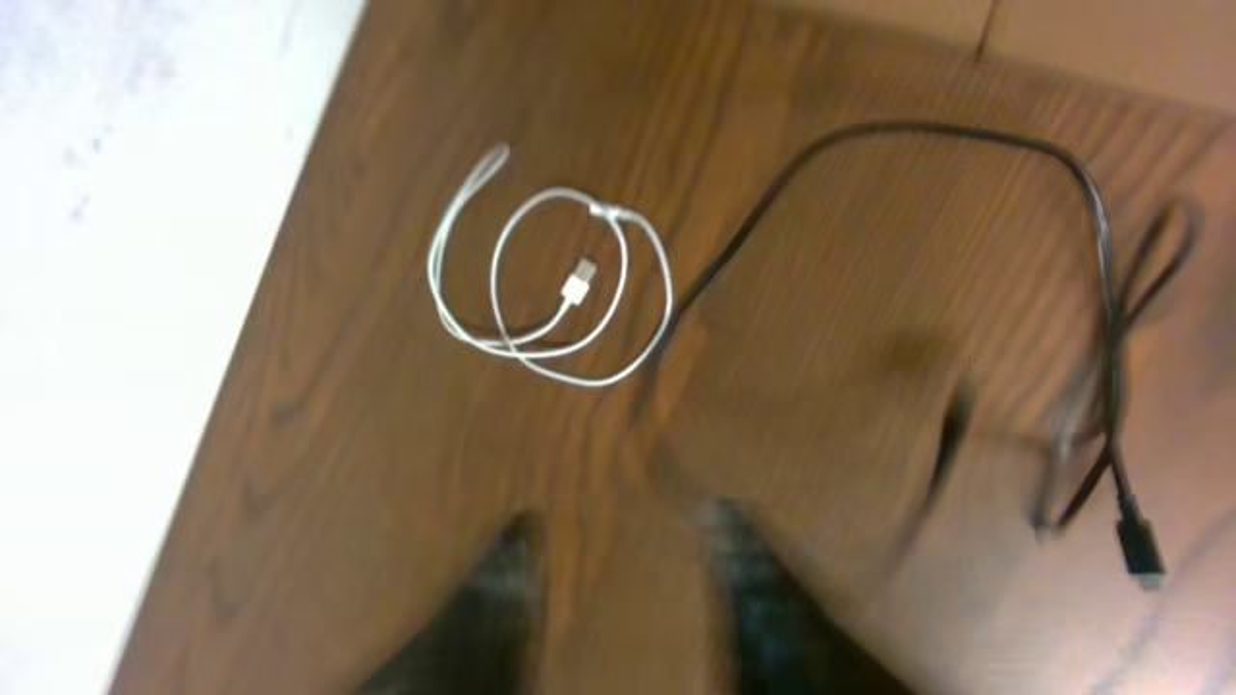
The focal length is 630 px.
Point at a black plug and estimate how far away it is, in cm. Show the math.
Pixel: (1144, 560)
Endpoints: (1124, 501), (1152, 588)
Span in pixels = √((1152 − 1124)² + (588 − 501)²) = 91 px
True span ≈ 3.8 cm
Distance from the camera = focal length × true span / span in pixels = 630 × 3.8 / 91 = 26.3 cm
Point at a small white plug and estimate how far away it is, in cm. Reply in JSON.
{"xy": [576, 282], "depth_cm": 38.5}
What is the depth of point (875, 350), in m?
0.32
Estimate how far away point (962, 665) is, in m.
0.30
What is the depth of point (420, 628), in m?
0.42
